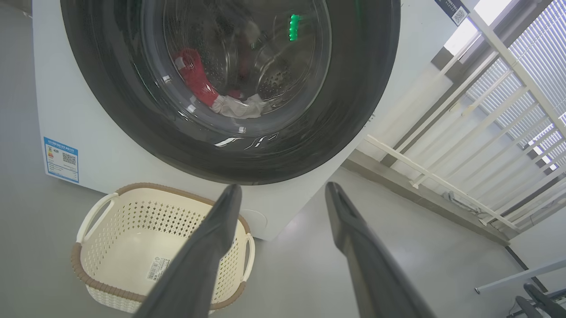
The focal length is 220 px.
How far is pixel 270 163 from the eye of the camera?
16.64 inches

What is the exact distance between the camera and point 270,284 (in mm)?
599

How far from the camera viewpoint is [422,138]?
1.648 metres

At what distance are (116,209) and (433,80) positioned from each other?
1.788 meters

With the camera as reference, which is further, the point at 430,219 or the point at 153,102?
the point at 430,219

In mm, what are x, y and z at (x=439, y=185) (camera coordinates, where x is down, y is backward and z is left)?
(133, -1901, -1396)

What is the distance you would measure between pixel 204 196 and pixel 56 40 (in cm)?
38.1

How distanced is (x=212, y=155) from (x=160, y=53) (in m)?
0.202

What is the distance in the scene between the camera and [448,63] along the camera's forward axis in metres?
1.322

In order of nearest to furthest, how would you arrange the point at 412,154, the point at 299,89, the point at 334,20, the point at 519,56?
the point at 334,20 → the point at 299,89 → the point at 519,56 → the point at 412,154

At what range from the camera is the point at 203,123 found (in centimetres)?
43.3

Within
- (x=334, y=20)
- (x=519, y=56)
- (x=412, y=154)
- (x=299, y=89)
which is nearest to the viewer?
(x=334, y=20)

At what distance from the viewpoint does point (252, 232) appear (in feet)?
2.072

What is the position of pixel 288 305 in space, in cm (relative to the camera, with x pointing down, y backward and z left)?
(36.3, -57.8, -1.3)

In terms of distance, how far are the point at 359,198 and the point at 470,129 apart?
108.2cm

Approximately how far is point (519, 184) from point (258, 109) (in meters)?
2.653

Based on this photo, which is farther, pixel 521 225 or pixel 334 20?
pixel 521 225

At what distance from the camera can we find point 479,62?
128.9cm

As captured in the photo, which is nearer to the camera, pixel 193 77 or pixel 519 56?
pixel 193 77

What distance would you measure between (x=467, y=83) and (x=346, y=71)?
1.545 meters

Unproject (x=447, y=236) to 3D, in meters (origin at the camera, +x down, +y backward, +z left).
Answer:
(0.478, -1.529, -1.183)

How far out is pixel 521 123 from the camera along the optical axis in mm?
1513

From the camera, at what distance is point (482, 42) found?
123.4 centimetres
